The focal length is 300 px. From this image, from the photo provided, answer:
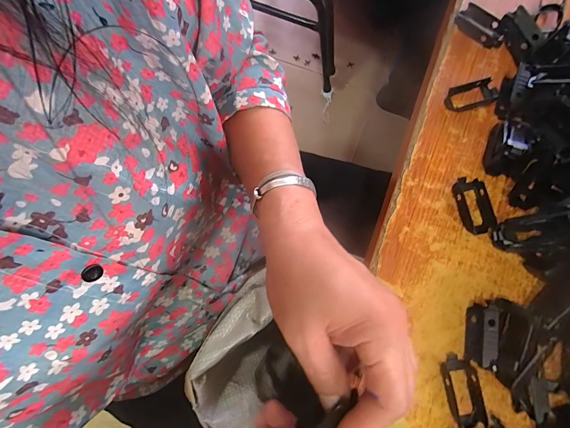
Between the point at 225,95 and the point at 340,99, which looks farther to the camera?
the point at 340,99

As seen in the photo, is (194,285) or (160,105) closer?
(160,105)

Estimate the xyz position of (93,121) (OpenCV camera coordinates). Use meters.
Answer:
(-0.101, -0.049, 0.159)

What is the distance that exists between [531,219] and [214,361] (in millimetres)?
323

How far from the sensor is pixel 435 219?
0.868 ft

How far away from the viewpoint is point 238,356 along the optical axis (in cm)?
41.0

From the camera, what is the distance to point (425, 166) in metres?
0.274

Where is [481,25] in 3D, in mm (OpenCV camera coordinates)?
(195, -186, 299)

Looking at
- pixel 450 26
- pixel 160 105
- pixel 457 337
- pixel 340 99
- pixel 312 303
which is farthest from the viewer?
pixel 340 99

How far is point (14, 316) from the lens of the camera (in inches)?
6.53

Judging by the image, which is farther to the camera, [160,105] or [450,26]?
[450,26]

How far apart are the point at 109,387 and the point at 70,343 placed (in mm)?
104

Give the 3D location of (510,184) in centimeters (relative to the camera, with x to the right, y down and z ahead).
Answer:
(20.3, -2.7, 27.1)

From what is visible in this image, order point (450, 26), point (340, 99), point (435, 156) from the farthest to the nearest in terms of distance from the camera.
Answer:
1. point (340, 99)
2. point (450, 26)
3. point (435, 156)

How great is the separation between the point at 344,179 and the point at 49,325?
398mm

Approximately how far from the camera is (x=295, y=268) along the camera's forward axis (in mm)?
176

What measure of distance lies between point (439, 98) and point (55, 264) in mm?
330

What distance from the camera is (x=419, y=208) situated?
0.874ft

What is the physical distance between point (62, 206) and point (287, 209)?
0.132 m

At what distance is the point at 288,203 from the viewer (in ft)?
0.660

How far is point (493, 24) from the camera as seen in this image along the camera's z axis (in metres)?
0.296

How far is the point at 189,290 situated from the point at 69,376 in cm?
12.7

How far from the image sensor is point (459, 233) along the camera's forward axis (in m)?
0.264
